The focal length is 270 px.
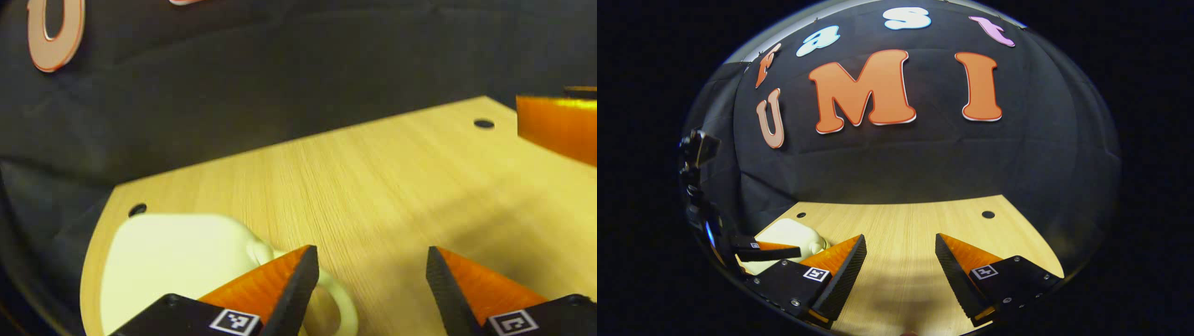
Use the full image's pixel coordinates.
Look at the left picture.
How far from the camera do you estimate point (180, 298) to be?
0.287 feet

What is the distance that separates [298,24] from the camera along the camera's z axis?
0.39 meters

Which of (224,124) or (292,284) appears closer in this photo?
(292,284)

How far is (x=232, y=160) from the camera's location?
0.56 m

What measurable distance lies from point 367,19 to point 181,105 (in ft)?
1.28

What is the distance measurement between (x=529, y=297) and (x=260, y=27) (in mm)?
491

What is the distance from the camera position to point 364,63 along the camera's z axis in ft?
1.51

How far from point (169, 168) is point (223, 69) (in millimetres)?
289

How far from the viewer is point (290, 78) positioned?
0.47 m

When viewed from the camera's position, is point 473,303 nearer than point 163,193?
Yes

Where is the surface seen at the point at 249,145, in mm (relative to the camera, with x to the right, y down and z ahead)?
(-108, -52, 567)

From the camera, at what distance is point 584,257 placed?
0.17m

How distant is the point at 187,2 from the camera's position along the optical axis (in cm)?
32.5

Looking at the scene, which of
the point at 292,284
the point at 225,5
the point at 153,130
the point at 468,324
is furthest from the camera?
the point at 153,130

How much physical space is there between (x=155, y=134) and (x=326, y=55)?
15.48 inches

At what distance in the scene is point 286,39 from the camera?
0.41 metres

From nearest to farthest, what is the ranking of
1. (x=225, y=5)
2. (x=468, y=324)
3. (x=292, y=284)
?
(x=468, y=324) < (x=292, y=284) < (x=225, y=5)

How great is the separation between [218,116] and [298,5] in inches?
11.04

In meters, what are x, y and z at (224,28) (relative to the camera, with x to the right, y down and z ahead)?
(-0.144, -0.255, 0.382)

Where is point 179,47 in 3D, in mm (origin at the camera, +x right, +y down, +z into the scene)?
(-226, -221, 388)

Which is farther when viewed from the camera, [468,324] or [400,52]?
[400,52]

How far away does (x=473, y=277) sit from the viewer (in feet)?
0.30

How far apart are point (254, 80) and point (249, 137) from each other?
0.462 ft
